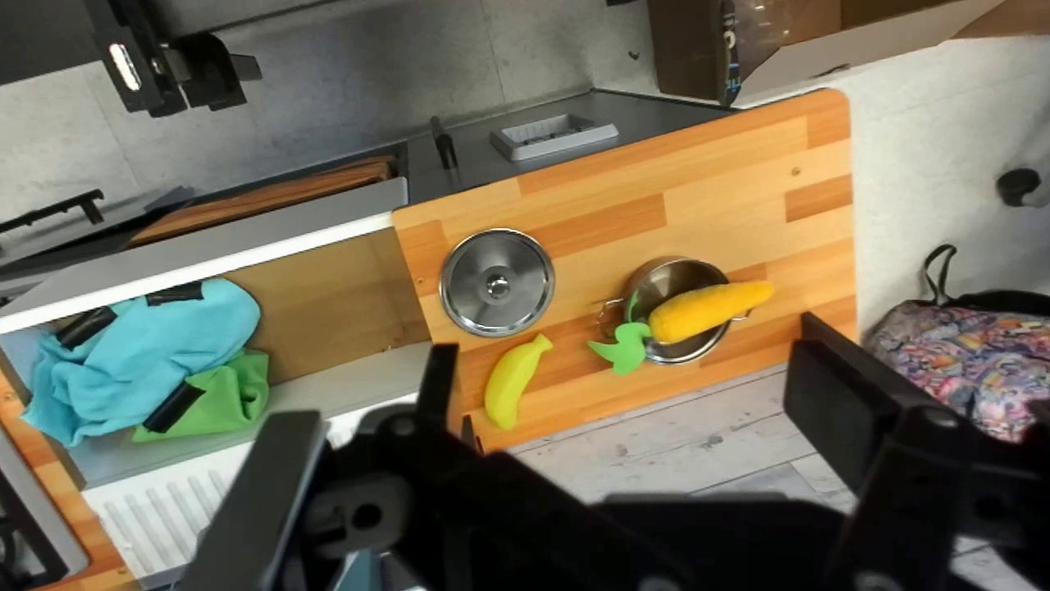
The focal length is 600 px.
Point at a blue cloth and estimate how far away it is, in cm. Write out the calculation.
Position in the image: (122, 360)
Endpoints: (116, 303), (159, 406)
Apparent span = sqrt((159 - 116)^2 + (406 - 303)^2) = 112 px
Physical span ≈ 9.5 cm
Depth = focal length * physical span / apparent span = 600 * 9.5 / 112 = 50.9 cm
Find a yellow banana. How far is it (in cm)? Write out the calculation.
Position in the image: (513, 385)
Endpoints: (492, 422), (530, 341)
Apparent span = sqrt((530 - 492)^2 + (422 - 341)^2) = 89 px
Physical span ≈ 7.9 cm
Depth = focal length * physical span / apparent span = 600 * 7.9 / 89 = 53.3 cm
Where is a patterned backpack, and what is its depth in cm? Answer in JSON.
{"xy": [960, 353], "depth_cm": 113.6}
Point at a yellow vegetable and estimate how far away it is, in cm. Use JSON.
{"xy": [708, 309], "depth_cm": 49.7}
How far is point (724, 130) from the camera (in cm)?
49.6
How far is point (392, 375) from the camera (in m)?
0.575
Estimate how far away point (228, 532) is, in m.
0.084
